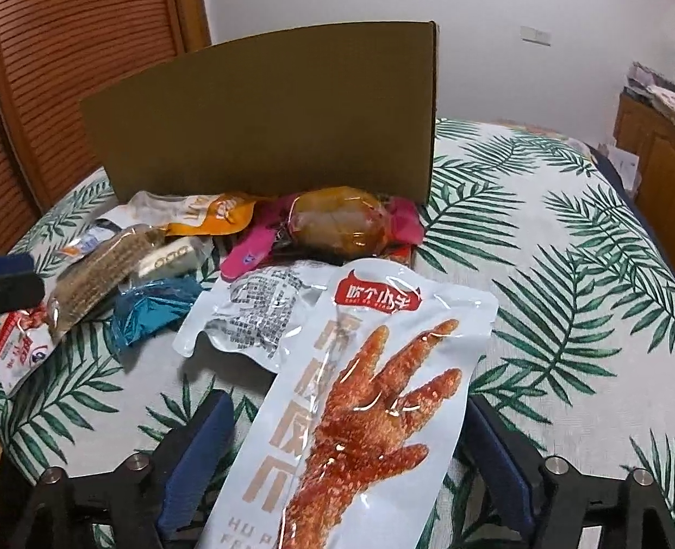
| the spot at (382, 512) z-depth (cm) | 8.0 |
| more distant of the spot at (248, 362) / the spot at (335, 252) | spot at (335, 252) |
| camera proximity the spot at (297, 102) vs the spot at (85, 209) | spot at (297, 102) |
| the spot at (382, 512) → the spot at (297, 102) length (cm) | 21.2 |
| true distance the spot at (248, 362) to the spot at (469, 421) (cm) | 9.5 |
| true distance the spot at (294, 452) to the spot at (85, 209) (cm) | 38.2 |
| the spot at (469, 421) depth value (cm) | 10.0 |
